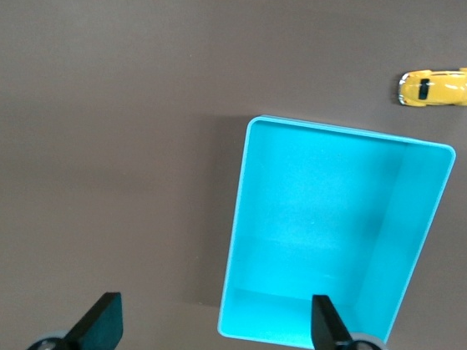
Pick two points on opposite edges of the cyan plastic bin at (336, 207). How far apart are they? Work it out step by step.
Real span ≈ 26.3 cm
Edges: (234, 224), (419, 252)
Span in pixels = √((419 − 234)² + (252 − 224)²) = 187 px
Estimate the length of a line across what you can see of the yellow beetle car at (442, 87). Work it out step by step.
Real span ≈ 4.3 cm
Edges: (442, 71), (443, 105)
Span in pixels = √((443 − 442)² + (105 − 71)²) = 34 px
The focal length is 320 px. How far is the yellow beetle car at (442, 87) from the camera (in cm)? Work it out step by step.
Depth = focal length × real span ÷ span in pixels = 320 × 4.3 ÷ 34 = 40.5 cm
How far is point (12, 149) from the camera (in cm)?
50.1
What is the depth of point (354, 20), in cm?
42.3
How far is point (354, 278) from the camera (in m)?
0.539
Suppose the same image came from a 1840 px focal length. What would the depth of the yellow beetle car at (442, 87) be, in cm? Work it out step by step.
Depth = focal length × real span ÷ span in pixels = 1840 × 4.3 ÷ 34 = 232.7 cm
